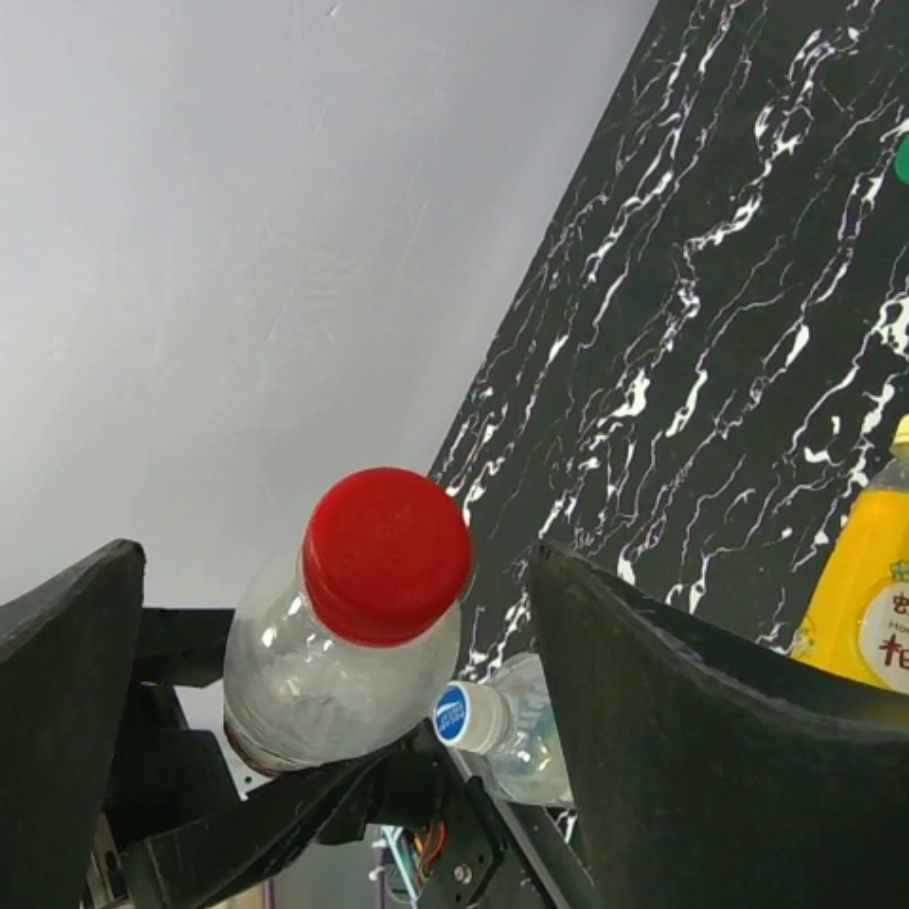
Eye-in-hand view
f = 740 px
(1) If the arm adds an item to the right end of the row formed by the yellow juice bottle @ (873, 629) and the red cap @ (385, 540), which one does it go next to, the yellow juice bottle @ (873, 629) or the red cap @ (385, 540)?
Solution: the yellow juice bottle
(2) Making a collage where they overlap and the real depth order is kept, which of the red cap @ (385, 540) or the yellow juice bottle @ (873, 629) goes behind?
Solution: the yellow juice bottle
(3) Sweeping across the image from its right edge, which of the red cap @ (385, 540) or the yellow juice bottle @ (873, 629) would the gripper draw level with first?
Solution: the yellow juice bottle
